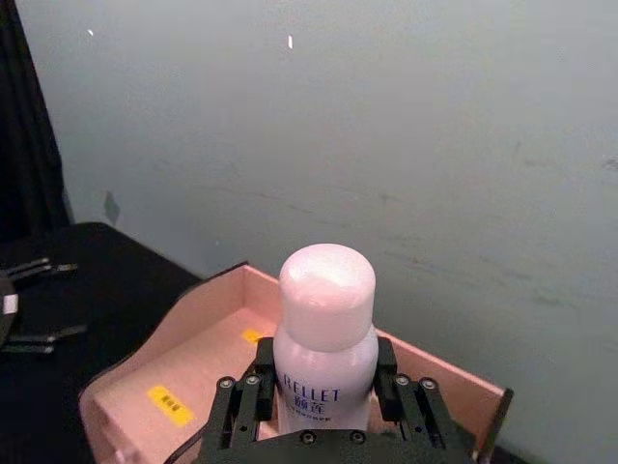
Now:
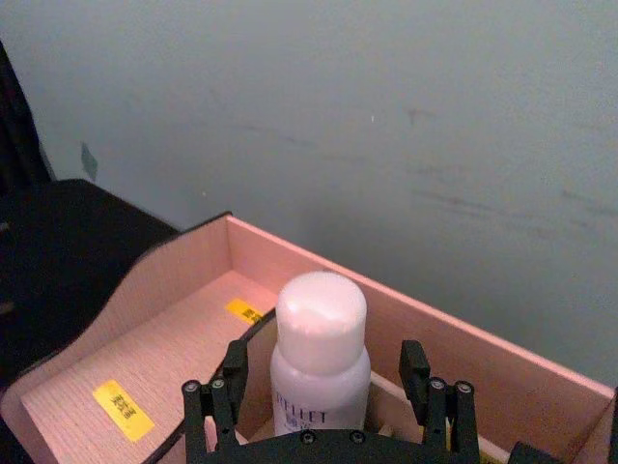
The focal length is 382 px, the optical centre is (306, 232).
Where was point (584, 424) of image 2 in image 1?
[488, 415]
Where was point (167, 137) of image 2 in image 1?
[189, 196]
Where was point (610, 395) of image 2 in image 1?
[501, 394]
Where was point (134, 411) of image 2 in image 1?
[178, 406]
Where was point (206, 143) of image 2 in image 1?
[223, 203]
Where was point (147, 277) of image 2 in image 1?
[185, 310]
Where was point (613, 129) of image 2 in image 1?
[510, 220]
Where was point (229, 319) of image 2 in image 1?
[244, 344]
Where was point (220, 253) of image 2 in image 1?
[237, 294]
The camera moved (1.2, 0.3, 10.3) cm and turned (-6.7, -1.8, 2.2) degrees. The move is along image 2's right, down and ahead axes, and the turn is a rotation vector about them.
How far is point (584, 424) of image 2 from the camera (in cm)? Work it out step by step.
Same point in image 1: (488, 415)
Lens distortion: small
With the camera's turn undone = (488, 415) rotated by (6.7, 1.8, -2.2) degrees = (500, 358)
Shift in x = 500 - 584 = -84 px
Pixels from centre = 500 - 306 = 194 px
Depth = (focal length * move right - pixels from centre * move ahead) / shift = (382 * 1.2 - 194 * 10.3) / (-84) = (458.4 - 1998.2) / (-84) = -1539.8 / (-84) = 18.3 cm
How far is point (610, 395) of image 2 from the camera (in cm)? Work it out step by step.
Same point in image 1: (501, 394)
Lens distortion: small
With the camera's turn undone = (501, 394) rotated by (6.7, 1.8, -2.2) degrees = (513, 338)
Shift in x = 513 - 610 = -97 px
Pixels from centre = 513 - 306 = 207 px
Depth = (focal length * move right - pixels from centre * move ahead) / shift = (382 * 1.2 - 207 * 10.3) / (-97) = (458.4 - 2132.1) / (-97) = -1673.7 / (-97) = 17.3 cm
